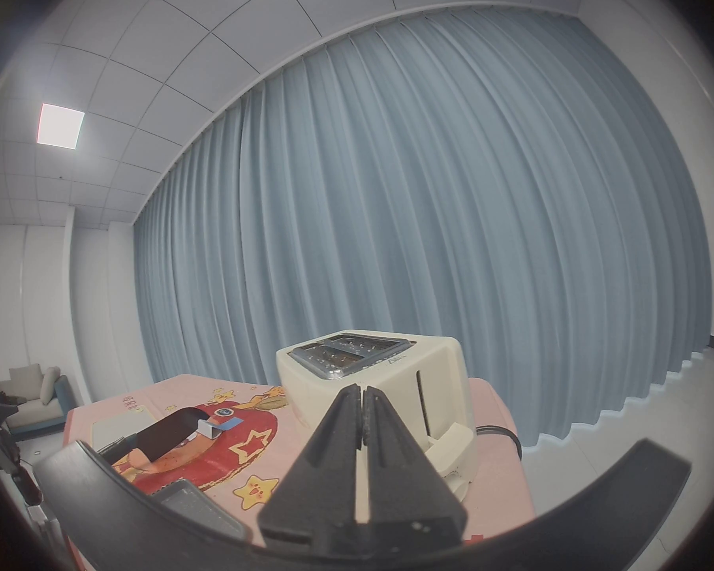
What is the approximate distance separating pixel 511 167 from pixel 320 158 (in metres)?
0.951

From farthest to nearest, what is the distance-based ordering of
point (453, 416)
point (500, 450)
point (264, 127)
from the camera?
1. point (264, 127)
2. point (500, 450)
3. point (453, 416)

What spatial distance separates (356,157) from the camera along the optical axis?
928mm

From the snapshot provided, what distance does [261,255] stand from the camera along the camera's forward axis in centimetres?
118.3

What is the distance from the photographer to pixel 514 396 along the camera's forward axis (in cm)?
72.5

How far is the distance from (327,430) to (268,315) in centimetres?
122.8

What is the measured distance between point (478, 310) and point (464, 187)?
0.545 metres

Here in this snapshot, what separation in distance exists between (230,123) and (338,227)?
158.3 centimetres

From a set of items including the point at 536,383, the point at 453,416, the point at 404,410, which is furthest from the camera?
the point at 536,383

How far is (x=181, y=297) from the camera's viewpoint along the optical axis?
5.260 ft

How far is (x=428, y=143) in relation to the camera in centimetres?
82.4

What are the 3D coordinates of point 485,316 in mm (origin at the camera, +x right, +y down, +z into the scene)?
(540, 132, 768)

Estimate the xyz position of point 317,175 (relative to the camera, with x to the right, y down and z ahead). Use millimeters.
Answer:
(-214, -586, 1005)

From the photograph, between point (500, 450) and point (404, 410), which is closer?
point (404, 410)

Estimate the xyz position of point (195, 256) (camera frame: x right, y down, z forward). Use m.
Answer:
(-1.352, -0.234, 1.445)

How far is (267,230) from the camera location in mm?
1127

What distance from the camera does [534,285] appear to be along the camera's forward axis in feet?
2.276

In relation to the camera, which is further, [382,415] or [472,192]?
[472,192]

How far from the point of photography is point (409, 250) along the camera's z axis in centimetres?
88.4

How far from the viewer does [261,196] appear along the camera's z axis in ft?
3.734

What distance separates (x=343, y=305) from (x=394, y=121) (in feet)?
3.205

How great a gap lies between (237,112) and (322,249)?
1.630 metres

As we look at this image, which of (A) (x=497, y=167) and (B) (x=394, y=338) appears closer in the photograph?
(B) (x=394, y=338)
